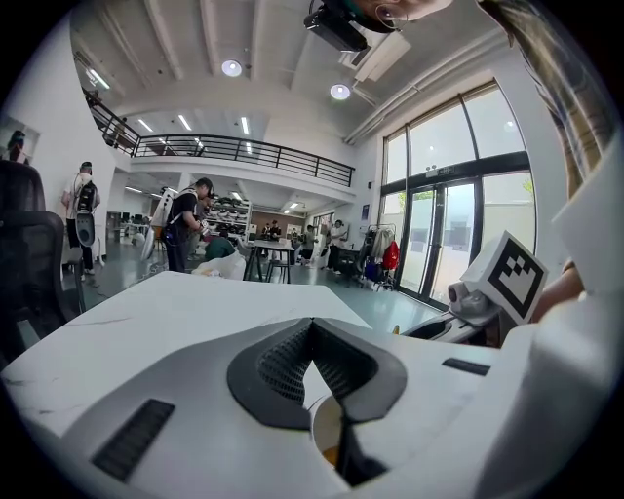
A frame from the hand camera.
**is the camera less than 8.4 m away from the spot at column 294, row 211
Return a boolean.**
True

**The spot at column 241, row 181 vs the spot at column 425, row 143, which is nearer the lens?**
spot at column 425, row 143

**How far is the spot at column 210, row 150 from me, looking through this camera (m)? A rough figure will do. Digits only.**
3.7

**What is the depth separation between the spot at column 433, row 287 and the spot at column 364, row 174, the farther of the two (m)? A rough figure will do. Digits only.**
1.9

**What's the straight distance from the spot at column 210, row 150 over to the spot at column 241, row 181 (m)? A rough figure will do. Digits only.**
1.7

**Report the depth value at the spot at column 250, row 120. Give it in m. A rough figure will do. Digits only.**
4.0

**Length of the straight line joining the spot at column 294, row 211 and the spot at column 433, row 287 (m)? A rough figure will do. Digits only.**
5.0

